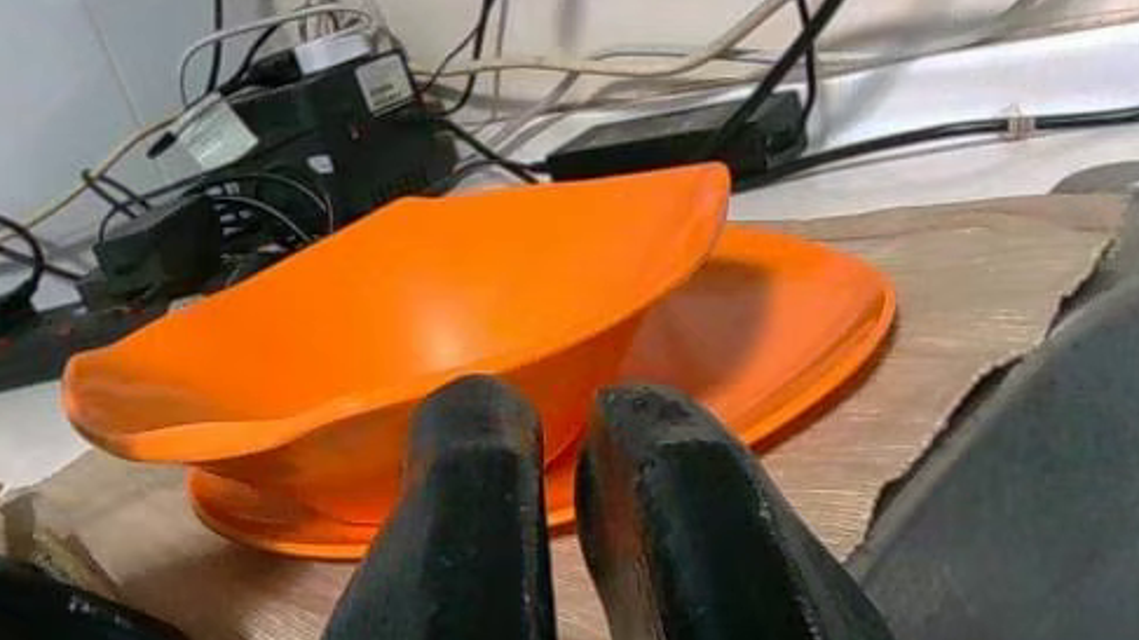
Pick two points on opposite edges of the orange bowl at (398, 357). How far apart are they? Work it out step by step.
True span ~ 14.5 cm
Opposite edges: (127, 456), (713, 243)
Apparent span = sqrt((713 - 127)**2 + (456 - 243)**2) = 624 px
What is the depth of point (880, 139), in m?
0.42
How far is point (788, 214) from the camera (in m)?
0.41
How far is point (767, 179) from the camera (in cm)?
44.9
